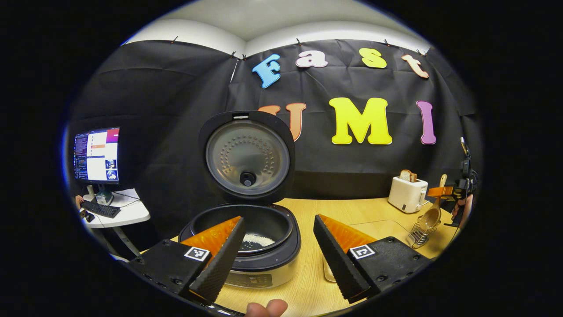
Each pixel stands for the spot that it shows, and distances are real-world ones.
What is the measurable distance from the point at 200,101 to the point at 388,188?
1285 millimetres

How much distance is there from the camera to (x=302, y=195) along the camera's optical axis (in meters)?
0.74

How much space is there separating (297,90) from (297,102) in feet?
0.33

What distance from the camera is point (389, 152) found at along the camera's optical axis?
53.8cm

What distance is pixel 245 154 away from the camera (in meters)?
0.31

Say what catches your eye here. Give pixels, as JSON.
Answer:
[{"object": "wire chopstick holder", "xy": [420, 233]}]

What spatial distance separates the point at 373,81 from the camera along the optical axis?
20.57 inches

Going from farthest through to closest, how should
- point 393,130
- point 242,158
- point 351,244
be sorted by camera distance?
point 393,130, point 242,158, point 351,244

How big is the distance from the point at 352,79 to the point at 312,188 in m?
0.74

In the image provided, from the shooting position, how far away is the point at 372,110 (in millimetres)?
549

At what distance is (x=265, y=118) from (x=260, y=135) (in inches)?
1.74

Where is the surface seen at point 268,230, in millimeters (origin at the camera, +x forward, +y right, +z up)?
(284, -29, -187)

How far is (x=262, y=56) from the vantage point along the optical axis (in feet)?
2.71

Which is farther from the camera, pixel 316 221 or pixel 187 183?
pixel 187 183

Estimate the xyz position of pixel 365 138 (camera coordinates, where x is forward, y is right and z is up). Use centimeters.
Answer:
(58.9, 41.9, 12.1)

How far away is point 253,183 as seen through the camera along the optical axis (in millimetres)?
318

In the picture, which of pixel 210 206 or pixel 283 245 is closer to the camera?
pixel 283 245

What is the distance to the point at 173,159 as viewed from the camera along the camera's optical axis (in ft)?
2.17
